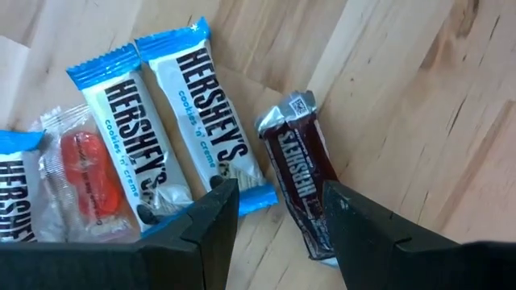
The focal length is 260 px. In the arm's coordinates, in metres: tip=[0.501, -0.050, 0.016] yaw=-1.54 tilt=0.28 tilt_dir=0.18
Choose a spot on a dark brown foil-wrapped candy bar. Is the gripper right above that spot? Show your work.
Dark brown foil-wrapped candy bar: pixel (287, 124)
Spot straight below the gripper: (282, 186)
Gap right in the image ≈ 0.003 m
Gap up in the image ≈ 0.029 m
Image right, in the arm's axes = (cos(yaw), sin(yaw)) = (cos(-1.54), sin(-1.54)) = (0.031, -1.000)
Image up, in the arm's axes = (-sin(yaw), cos(yaw)) = (1.000, 0.031)
Move = gap right * image right + gap up * image up = 0.003 * (0.031, -1.000) + 0.029 * (1.000, 0.031) = (0.029, -0.002) m
New position = tip + move = (0.501, -0.050) + (0.029, -0.002) = (0.530, -0.052) m
Length of the move = sqrt(0.029^2 + (-0.002)^2) = 0.029 m
Lined up (within 0.02 m)? 0.029 >= 0.02, so no
